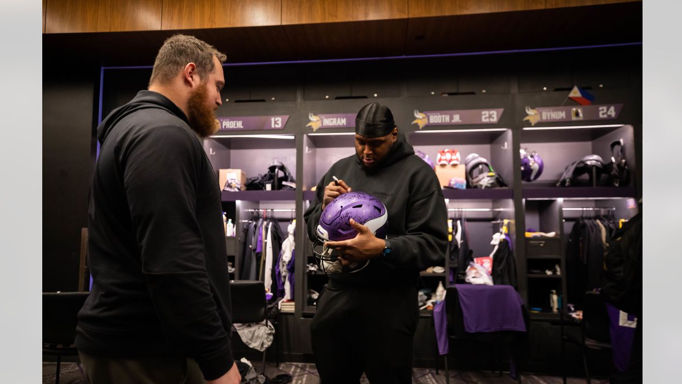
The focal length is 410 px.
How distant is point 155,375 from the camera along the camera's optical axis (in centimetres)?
106

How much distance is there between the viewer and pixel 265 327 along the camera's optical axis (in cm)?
395

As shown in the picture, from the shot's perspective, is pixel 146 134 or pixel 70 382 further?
pixel 70 382

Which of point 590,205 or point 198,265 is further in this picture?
point 590,205

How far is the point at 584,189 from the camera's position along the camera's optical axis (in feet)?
14.0

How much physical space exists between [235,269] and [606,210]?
13.9 ft

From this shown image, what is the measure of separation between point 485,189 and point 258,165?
2822 mm

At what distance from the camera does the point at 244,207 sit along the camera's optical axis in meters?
4.93

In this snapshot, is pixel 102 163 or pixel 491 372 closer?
pixel 102 163

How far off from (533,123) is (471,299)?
2.12 meters

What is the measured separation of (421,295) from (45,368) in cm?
390

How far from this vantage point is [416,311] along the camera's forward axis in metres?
1.80

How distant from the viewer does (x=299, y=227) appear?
449 centimetres

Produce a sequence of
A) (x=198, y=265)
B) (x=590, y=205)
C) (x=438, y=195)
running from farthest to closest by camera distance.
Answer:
(x=590, y=205)
(x=438, y=195)
(x=198, y=265)

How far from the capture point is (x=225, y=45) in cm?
450

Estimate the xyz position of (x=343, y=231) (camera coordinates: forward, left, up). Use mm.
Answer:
(1639, -11, -158)

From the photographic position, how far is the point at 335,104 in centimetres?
465

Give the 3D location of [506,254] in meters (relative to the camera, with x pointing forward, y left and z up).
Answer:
(4.21, -1.69, -0.63)

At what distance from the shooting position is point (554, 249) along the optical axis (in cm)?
422

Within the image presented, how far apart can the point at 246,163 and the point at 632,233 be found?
432cm

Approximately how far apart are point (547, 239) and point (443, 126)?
62.2 inches

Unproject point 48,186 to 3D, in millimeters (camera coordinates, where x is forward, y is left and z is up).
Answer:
(4742, 3347, 66)

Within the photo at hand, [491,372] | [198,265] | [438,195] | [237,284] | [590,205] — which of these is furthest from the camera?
[590,205]
